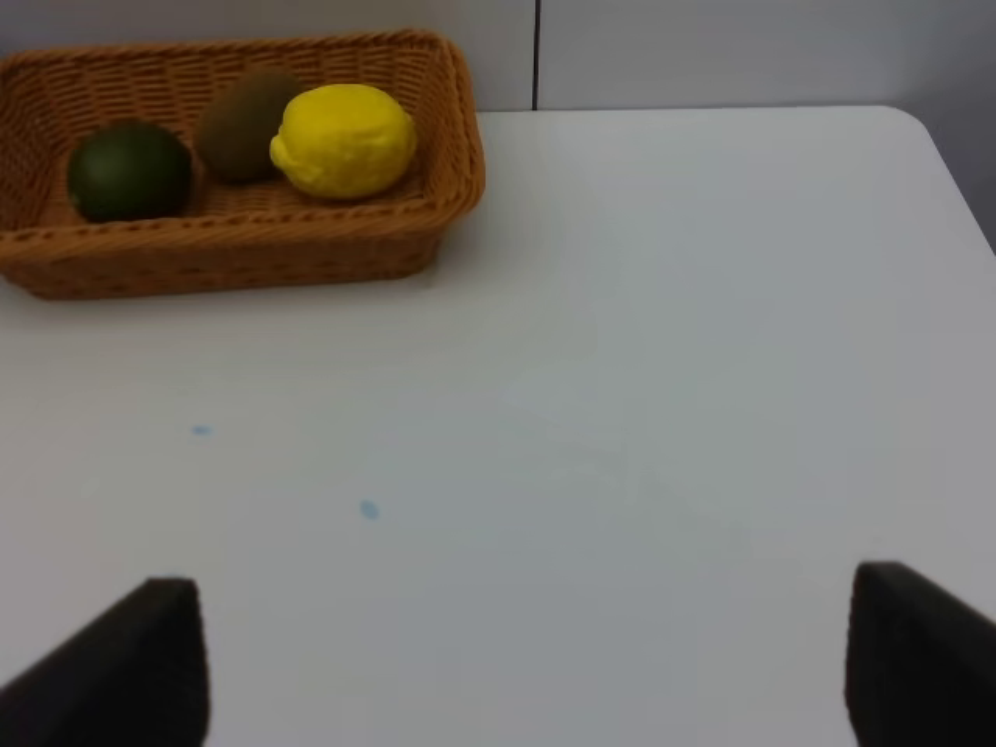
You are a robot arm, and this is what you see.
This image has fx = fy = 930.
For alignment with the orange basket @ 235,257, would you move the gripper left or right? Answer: I'm going with left.
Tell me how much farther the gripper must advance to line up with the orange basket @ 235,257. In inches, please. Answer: 16 inches.
